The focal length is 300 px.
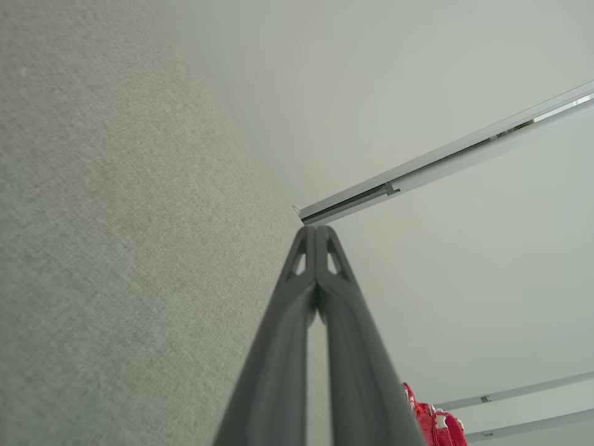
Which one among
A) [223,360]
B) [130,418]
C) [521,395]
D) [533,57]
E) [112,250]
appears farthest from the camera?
[521,395]

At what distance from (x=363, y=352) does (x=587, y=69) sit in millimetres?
896

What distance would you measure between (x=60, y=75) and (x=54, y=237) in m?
0.111

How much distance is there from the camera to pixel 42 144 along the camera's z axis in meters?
0.168

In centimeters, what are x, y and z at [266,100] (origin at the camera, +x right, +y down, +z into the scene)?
(-7.1, -29.7, 74.1)

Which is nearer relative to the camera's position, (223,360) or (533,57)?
(223,360)

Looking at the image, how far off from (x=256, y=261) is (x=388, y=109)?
1.875ft

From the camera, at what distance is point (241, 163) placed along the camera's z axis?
0.367m

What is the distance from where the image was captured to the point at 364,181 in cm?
80.1

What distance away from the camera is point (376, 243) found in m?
0.899

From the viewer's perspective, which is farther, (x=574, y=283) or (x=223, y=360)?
(x=574, y=283)

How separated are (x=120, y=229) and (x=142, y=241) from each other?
1.4cm

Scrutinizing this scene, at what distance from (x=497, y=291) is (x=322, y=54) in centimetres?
86.9

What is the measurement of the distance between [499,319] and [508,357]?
0.215 m

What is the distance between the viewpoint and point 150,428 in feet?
0.513

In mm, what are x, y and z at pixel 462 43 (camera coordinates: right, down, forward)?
(354, -387, 615)

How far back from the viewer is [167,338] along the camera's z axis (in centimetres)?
18.5

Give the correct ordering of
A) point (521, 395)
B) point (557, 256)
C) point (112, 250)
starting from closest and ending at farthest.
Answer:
point (112, 250) < point (557, 256) < point (521, 395)

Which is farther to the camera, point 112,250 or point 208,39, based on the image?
point 208,39

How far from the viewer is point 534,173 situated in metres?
0.715

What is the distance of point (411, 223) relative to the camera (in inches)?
33.31

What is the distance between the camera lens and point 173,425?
0.548ft

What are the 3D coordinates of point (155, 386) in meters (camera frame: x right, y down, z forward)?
(-0.078, 0.091, 0.167)
